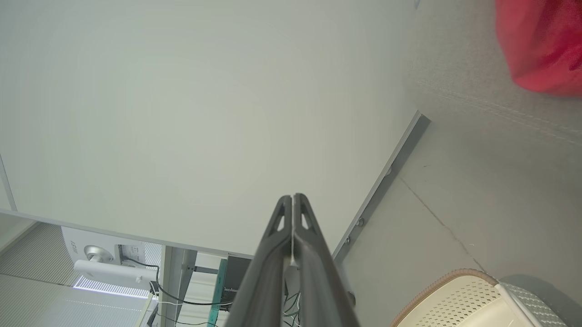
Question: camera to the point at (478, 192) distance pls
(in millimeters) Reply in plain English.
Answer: I'd say 522 millimeters.

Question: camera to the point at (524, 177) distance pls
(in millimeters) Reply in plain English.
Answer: I'd say 436 millimeters.

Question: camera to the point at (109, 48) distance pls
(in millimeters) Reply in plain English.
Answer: I'd say 506 millimeters.

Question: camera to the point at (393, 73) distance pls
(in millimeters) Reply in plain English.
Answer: I'd say 619 millimeters.

